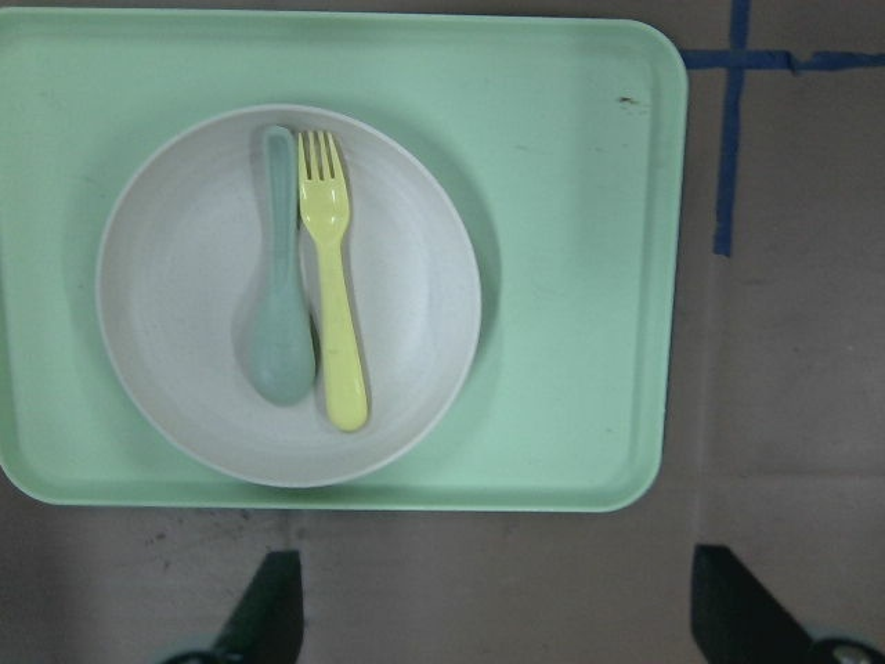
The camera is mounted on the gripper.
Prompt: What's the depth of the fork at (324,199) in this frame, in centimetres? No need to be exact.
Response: 34

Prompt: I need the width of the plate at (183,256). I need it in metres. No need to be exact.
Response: 0.20

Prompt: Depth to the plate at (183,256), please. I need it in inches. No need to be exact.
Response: 14

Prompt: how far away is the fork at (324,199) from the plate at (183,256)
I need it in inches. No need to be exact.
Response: 3

